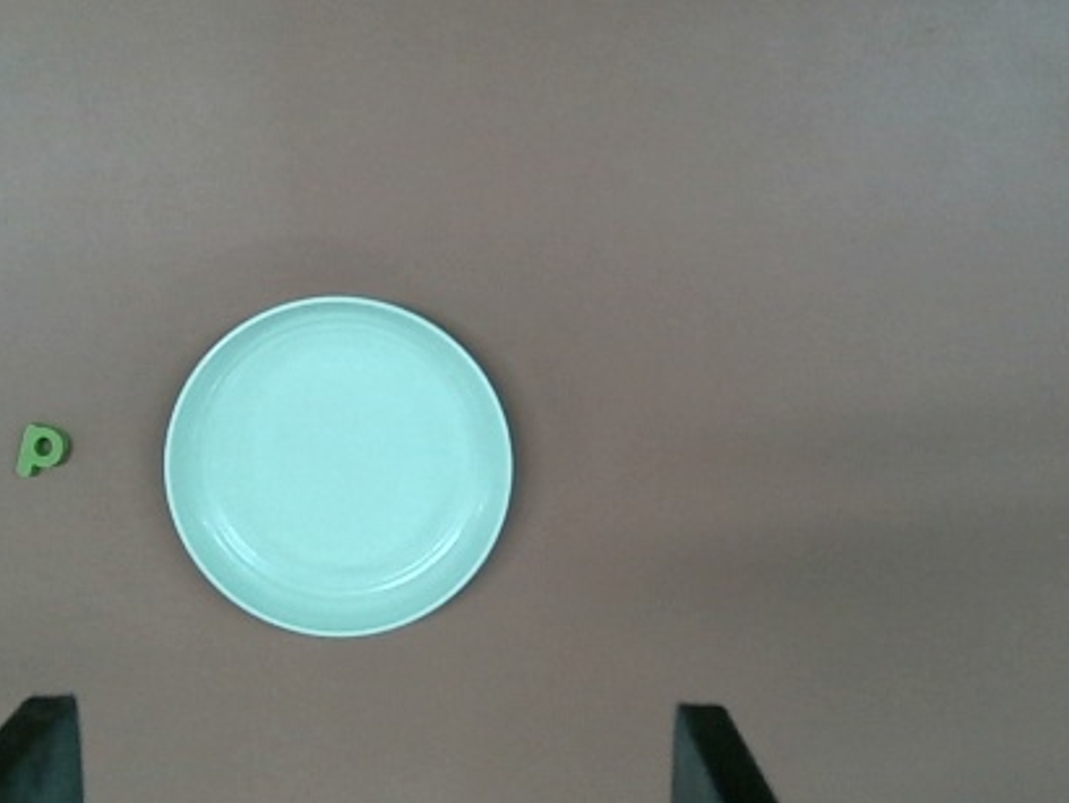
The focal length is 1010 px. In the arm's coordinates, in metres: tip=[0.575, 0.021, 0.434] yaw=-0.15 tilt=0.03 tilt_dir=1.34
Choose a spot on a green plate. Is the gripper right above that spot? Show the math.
Green plate: pixel (342, 465)
Going straight down, the gripper lands at: (425, 395)
Offset right in the picture ≈ -0.049 m
Offset up in the picture ≈ -0.042 m
Picture right, in the arm's axes = (cos(yaw), sin(yaw)) = (cos(-0.15), sin(-0.15)) = (0.989, -0.149)
Picture up, in the arm's axes = (-sin(yaw), cos(yaw)) = (0.149, 0.989)
Move = offset right × picture right + offset up × picture up = -0.049 × (0.989, -0.149) + (-0.042) × (0.149, 0.989) = (-0.055, -0.034) m
Goal = tip + move = (0.575, 0.021) + (-0.055, -0.034) = (0.520, -0.013) m
Length of the move = √((-0.055)² + (-0.034)²) = 0.065 m
Lined up (within 0.02 m)? 0.065 ≥ 0.02, so no
